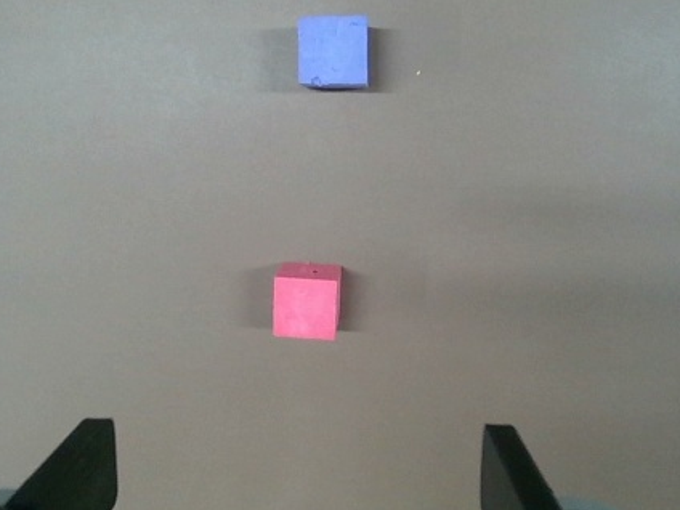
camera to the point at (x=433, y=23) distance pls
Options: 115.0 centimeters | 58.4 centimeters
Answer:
58.4 centimeters
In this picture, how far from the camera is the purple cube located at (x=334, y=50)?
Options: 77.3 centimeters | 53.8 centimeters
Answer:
53.8 centimeters
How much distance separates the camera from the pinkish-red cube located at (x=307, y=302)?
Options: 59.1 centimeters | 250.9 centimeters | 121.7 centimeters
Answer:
59.1 centimeters
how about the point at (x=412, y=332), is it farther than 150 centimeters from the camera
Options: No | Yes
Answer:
No
